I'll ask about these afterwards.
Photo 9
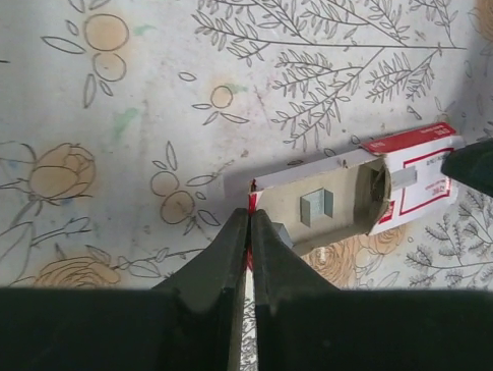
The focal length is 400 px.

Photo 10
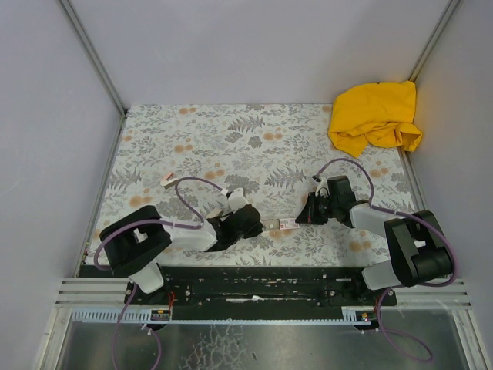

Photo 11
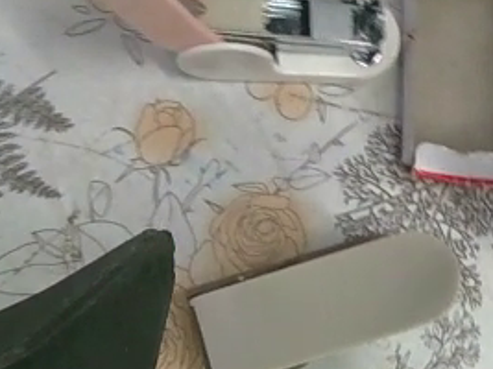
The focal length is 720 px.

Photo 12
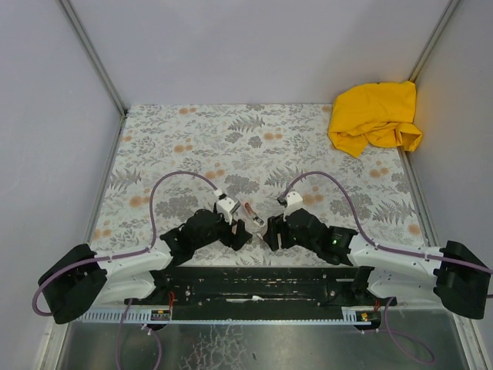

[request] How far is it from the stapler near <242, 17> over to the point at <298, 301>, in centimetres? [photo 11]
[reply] Approx. 7.7 cm
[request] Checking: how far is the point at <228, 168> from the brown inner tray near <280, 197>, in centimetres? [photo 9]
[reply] Approx. 2.7 cm
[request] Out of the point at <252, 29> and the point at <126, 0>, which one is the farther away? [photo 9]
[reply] The point at <252, 29>
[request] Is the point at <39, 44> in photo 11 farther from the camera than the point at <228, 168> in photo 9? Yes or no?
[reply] Yes
